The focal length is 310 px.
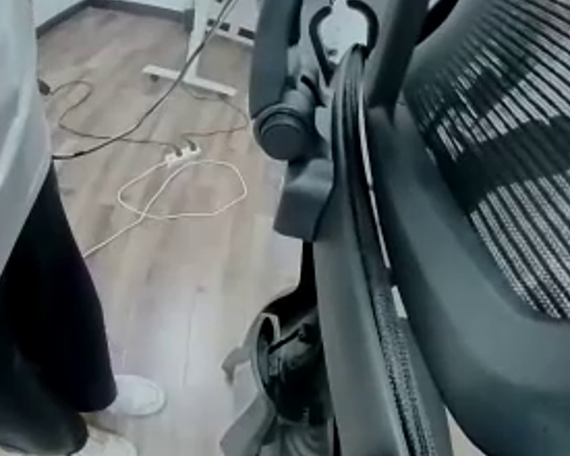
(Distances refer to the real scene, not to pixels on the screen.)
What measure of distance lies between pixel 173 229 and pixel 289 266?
46.5cm

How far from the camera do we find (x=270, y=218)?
4.720 feet

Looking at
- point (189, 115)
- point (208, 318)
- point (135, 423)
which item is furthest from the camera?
point (189, 115)

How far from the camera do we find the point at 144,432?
2.595ft

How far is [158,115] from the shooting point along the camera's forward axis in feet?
5.52

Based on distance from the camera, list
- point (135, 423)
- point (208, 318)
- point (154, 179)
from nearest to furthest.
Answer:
point (135, 423) < point (208, 318) < point (154, 179)

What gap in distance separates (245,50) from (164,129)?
46.70 inches

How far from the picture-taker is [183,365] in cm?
94.9

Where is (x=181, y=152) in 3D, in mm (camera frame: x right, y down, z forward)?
(-466, -341, 1517)

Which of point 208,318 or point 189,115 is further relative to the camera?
point 189,115

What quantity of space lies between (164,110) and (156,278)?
97.9cm

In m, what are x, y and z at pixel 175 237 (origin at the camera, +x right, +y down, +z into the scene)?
(-0.411, 0.025, 1.252)

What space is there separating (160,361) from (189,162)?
2.892ft

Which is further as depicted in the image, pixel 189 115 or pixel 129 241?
pixel 189 115

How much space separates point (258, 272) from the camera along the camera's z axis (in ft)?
4.07

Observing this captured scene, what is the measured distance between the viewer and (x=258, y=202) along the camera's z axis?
4.866ft

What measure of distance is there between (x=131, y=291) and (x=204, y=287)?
0.24 metres

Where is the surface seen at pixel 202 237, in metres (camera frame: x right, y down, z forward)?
(-0.317, 0.030, 1.283)

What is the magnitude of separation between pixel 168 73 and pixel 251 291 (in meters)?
1.42

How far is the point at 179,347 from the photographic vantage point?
0.99m

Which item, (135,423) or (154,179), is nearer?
(135,423)

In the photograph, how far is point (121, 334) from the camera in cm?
96.8

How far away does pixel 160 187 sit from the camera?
4.542 ft
